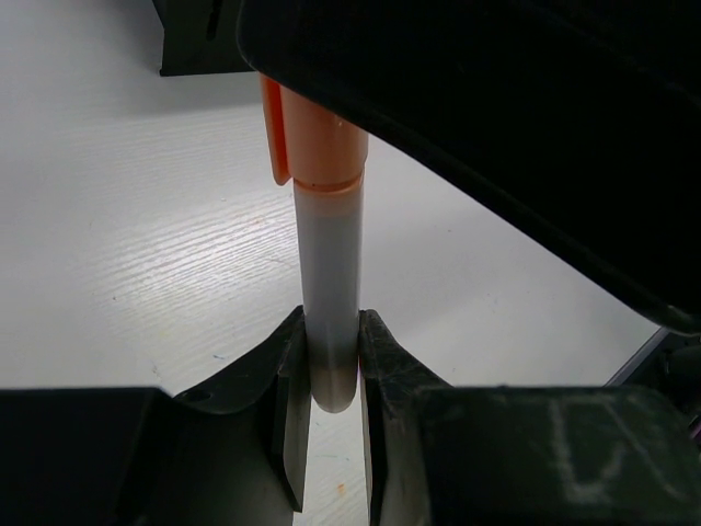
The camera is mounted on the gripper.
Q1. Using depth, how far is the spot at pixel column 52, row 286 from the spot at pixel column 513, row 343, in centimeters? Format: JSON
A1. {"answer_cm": 34.0}

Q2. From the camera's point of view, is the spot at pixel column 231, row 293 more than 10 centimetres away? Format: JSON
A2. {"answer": true}

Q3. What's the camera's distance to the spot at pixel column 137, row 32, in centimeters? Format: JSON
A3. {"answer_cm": 31.7}

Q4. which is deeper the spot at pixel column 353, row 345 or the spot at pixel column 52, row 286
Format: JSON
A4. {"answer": "spot at pixel column 52, row 286"}

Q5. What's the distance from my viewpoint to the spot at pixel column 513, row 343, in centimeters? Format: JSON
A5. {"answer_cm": 37.1}

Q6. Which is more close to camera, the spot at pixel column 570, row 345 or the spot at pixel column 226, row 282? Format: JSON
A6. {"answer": "spot at pixel column 226, row 282"}

